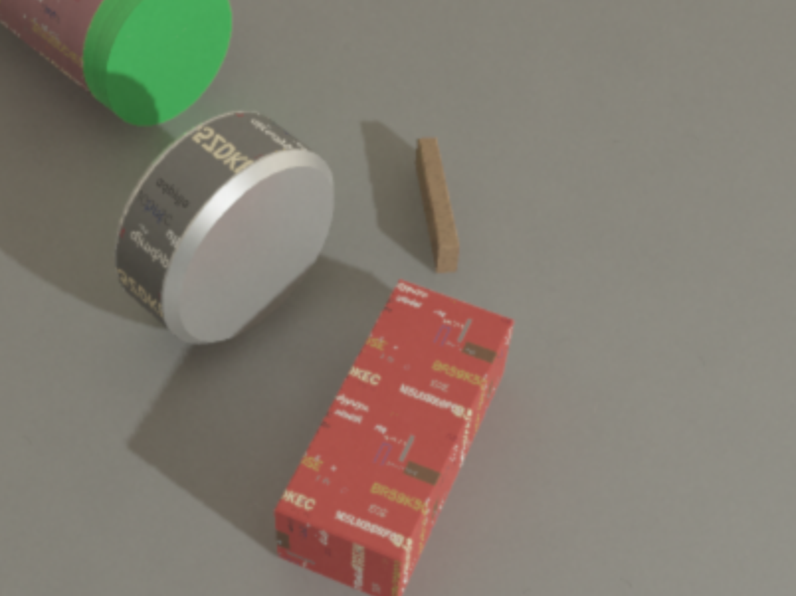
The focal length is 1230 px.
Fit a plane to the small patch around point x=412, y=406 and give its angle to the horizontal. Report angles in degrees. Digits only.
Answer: 0
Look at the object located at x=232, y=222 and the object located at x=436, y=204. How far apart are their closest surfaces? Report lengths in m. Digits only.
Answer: 0.045
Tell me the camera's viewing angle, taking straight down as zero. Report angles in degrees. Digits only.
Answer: 38
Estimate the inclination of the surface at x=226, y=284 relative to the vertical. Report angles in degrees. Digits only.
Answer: 0
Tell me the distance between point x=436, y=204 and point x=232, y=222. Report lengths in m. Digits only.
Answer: 0.109
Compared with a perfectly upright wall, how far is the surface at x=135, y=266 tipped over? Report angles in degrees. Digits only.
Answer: 16
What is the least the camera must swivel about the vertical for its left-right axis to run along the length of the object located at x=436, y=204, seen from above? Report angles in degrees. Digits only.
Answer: 82
